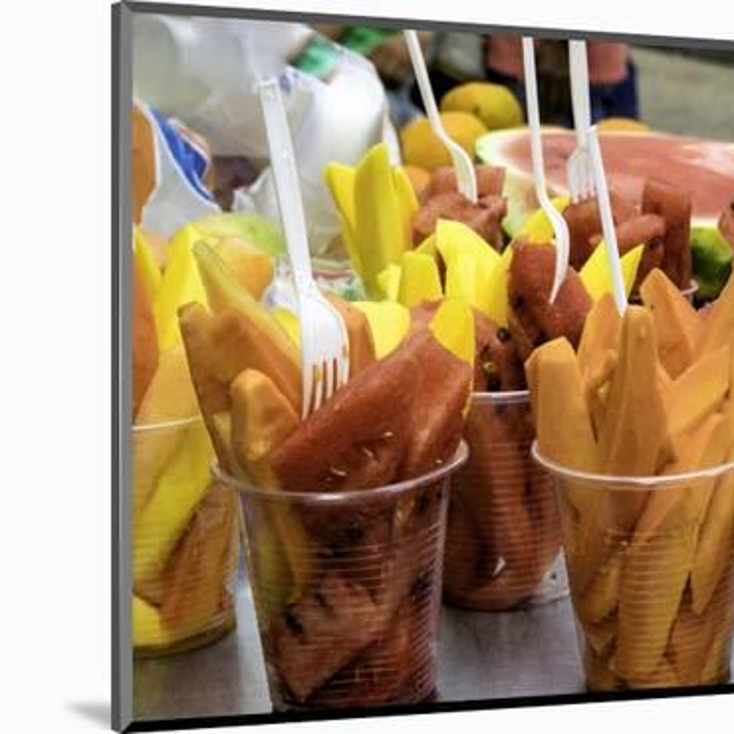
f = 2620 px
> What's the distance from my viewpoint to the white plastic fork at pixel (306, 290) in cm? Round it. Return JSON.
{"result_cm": 111}
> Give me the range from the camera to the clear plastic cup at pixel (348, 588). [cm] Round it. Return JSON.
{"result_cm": 110}
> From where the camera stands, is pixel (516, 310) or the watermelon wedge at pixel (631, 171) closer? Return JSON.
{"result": "pixel (516, 310)"}
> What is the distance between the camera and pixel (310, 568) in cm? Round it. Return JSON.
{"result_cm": 110}
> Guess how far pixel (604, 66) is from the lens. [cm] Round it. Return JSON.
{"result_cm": 165}
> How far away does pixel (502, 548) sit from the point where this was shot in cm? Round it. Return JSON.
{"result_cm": 119}
